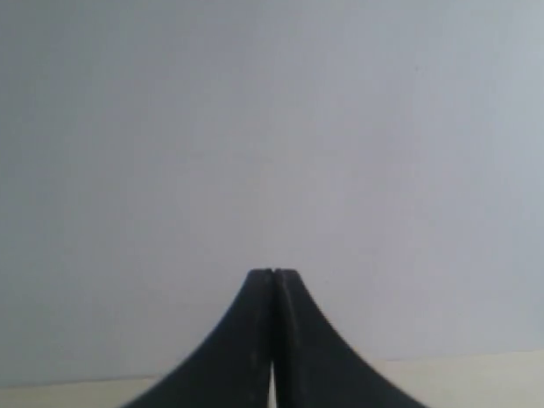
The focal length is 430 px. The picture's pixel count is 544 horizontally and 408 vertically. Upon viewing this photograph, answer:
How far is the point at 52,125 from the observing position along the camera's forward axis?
0.501 meters

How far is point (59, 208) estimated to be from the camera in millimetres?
532

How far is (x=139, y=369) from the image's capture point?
2.141ft

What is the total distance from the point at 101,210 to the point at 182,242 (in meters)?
0.112

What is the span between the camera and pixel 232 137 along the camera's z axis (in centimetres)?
55.2

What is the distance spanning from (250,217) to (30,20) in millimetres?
345

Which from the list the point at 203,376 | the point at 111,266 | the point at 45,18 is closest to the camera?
the point at 203,376

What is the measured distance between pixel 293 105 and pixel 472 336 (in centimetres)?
59.1

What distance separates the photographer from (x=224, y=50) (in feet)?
1.686

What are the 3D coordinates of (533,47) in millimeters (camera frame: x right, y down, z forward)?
(371, -222, 610)

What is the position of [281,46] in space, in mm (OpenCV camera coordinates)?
(12, -195, 527)

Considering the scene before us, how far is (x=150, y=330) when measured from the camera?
2.070 feet

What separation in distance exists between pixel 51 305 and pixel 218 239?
23.1cm

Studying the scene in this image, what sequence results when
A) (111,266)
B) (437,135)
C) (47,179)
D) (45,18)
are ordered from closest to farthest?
(45,18), (47,179), (111,266), (437,135)

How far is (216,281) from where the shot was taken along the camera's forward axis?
2.054 feet

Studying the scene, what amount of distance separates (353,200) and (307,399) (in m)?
0.580

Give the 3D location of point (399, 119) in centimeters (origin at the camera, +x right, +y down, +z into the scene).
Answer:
(17.8, -11.8, 60.0)

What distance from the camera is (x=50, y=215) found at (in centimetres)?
53.2

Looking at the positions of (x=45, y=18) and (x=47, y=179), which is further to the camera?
(x=47, y=179)

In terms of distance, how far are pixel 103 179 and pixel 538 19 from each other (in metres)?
0.624

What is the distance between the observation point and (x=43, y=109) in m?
0.493

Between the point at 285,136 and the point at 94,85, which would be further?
the point at 285,136

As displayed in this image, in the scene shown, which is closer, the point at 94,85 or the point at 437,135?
the point at 94,85
